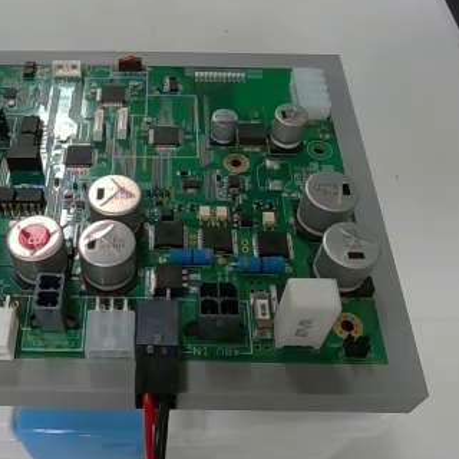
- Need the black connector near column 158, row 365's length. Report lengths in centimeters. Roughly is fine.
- Physically, the black connector near column 158, row 365 is about 3 cm in length.
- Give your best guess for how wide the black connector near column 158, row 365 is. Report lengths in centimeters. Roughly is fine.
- To fit around the black connector near column 158, row 365, the fingers should spread 1 cm.
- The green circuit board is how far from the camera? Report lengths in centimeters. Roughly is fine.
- The camera's distance to the green circuit board comes out to 21 cm.
